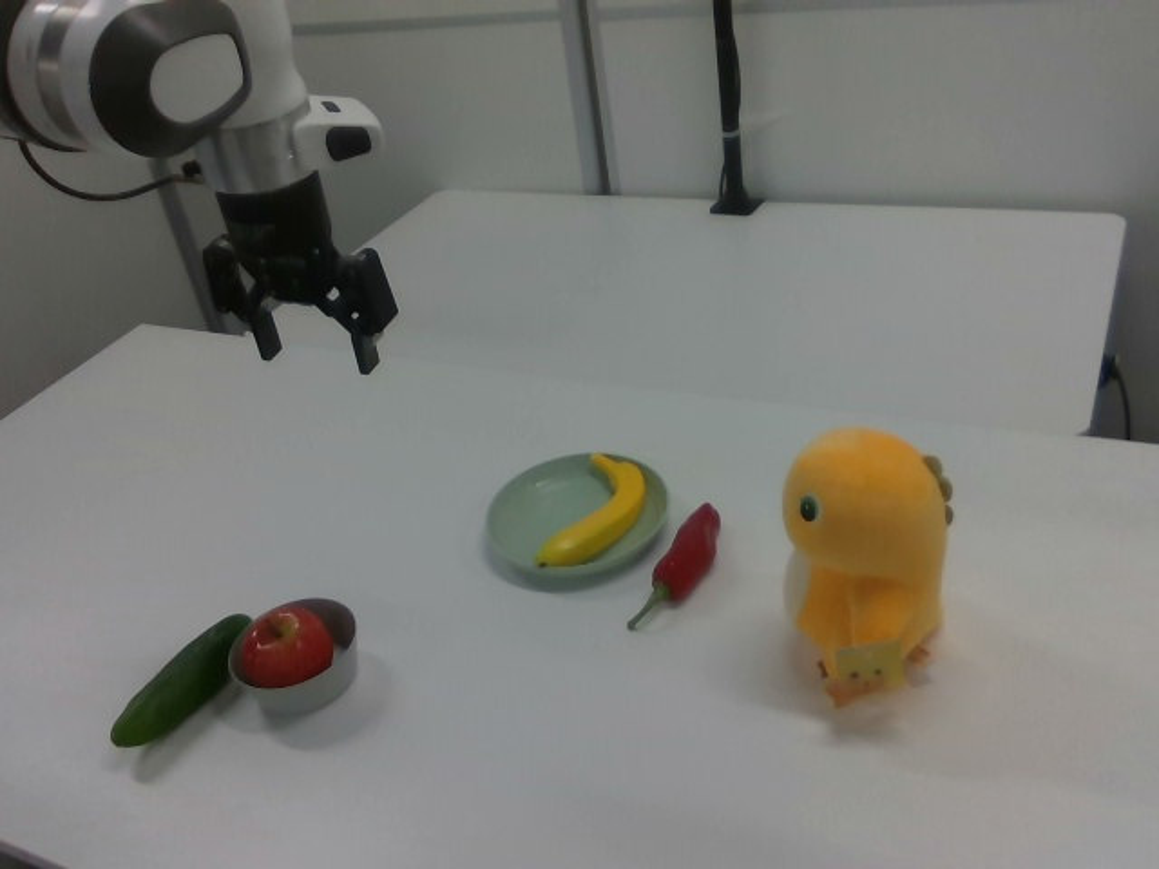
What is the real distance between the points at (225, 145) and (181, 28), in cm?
10.3
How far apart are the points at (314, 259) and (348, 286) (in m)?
0.043
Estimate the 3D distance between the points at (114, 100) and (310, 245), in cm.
19.6
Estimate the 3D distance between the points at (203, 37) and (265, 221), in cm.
15.4
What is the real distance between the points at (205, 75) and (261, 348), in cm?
28.0
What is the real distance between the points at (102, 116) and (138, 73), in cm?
3.4
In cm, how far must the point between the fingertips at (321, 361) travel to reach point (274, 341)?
4.6
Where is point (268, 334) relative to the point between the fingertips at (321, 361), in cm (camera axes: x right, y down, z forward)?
-4.4, -2.2, 0.1
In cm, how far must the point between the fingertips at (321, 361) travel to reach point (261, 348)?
5.0
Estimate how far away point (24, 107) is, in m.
0.667
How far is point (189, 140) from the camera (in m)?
0.678
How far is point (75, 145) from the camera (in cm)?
68.4
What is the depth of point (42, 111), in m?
0.661
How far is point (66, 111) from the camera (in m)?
0.651
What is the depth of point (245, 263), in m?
0.850
